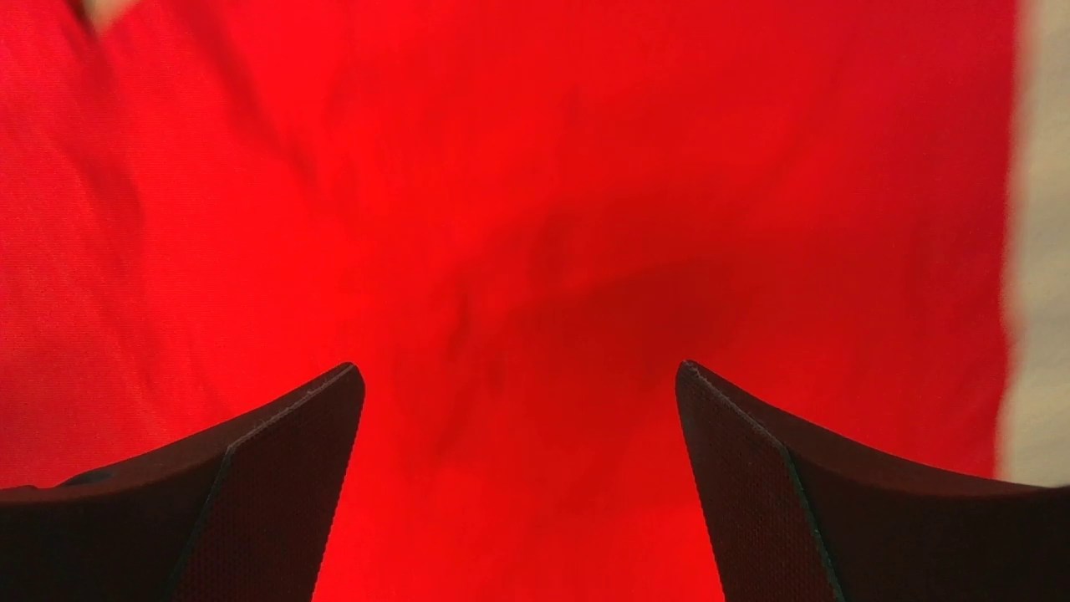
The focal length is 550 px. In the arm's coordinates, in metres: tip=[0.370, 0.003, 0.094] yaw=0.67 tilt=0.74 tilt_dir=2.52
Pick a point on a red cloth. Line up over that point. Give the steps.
Red cloth: at (506, 199)
Where the gripper would land: (570, 327)
Gap right in the picture ≈ -0.024 m
Gap up in the picture ≈ 0.051 m
Picture right, in the arm's axes = (cos(yaw), sin(yaw)) = (cos(0.67), sin(0.67)) = (0.784, 0.621)
Picture up, in the arm's axes = (-sin(yaw), cos(yaw)) = (-0.621, 0.784)
Move = gap right × picture right + gap up × picture up = -0.024 × (0.784, 0.621) + 0.051 × (-0.621, 0.784) = (-0.050, 0.025) m
Goal = tip + move = (0.370, 0.003) + (-0.050, 0.025) = (0.320, 0.028) m
Length of the move = √((-0.050)² + 0.025²) = 0.056 m
Already lined up (within 0.02 m)? 0.056 ≥ 0.02, so no
